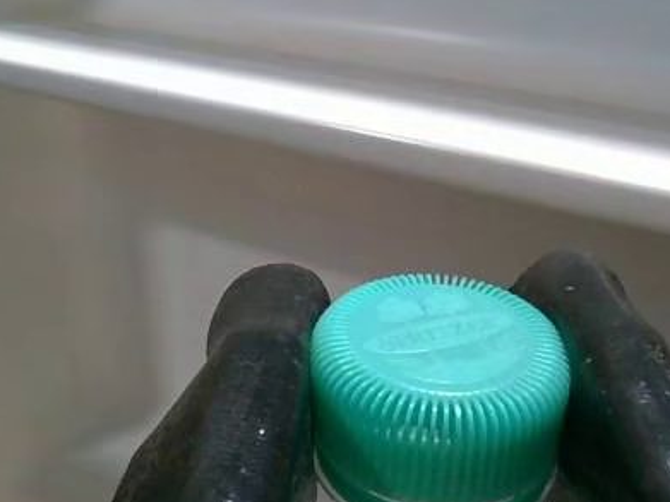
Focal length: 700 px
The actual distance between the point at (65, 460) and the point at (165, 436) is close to 0.301 meters.
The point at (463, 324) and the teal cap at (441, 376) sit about 0.011 meters from each other.
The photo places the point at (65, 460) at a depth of 0.334 meters.
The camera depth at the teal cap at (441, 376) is 0.071 meters.
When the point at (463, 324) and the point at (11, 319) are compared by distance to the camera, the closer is the point at (463, 324).
